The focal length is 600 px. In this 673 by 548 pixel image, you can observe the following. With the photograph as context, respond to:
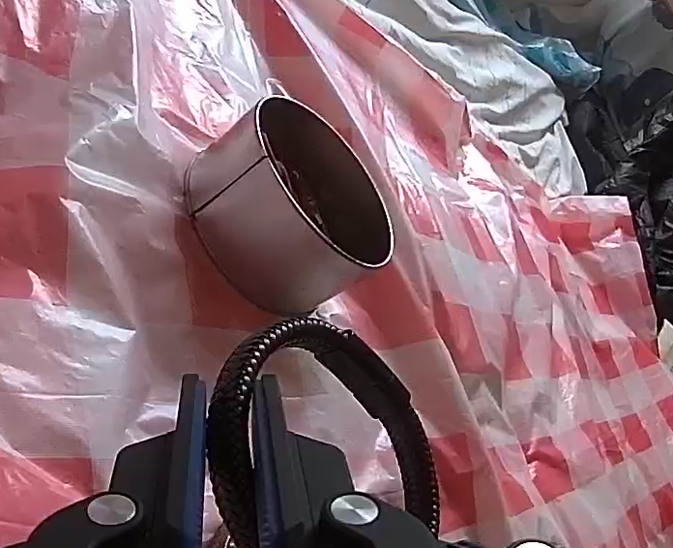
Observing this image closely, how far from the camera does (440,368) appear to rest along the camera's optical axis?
1.090 ft

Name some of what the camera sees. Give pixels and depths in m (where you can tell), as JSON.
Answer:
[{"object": "round metal tin", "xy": [288, 219], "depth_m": 0.244}, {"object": "black braided bracelet", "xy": [327, 379]}]

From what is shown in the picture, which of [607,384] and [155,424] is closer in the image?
[155,424]

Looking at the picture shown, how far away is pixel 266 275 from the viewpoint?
0.259 m

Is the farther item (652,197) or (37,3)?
(652,197)

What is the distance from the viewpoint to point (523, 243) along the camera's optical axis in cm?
61.2

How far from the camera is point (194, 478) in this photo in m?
0.086

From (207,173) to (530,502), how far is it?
299 millimetres

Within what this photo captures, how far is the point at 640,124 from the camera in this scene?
1.312m

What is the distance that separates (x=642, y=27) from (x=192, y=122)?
1.402 metres

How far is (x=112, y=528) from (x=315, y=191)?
0.263 m

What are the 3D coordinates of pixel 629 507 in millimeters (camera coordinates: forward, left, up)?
(575, -339, -258)

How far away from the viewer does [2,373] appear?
6.15 inches

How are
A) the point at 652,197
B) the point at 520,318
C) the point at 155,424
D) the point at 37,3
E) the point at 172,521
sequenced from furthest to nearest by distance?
the point at 652,197 > the point at 520,318 > the point at 37,3 > the point at 155,424 > the point at 172,521

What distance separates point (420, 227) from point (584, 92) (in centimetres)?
103.4

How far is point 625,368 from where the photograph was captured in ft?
2.491

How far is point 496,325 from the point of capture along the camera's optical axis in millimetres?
463

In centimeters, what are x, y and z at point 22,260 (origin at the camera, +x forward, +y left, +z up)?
(18.2, 10.5, 0.4)
